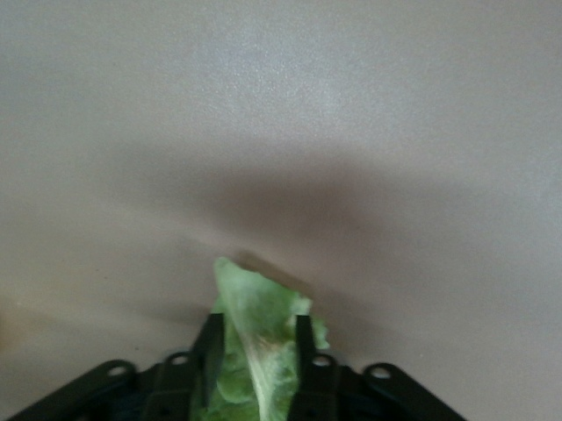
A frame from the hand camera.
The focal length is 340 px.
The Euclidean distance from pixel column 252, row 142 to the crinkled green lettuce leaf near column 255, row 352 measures 96 millimetres.
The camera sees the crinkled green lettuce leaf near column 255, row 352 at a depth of 153 millimetres.
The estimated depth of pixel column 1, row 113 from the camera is 162 millimetres.
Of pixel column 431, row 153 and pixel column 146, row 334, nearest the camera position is pixel column 431, row 153.
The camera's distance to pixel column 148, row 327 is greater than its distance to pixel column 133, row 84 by 25 millimetres.
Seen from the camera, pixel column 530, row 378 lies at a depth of 175 millimetres.
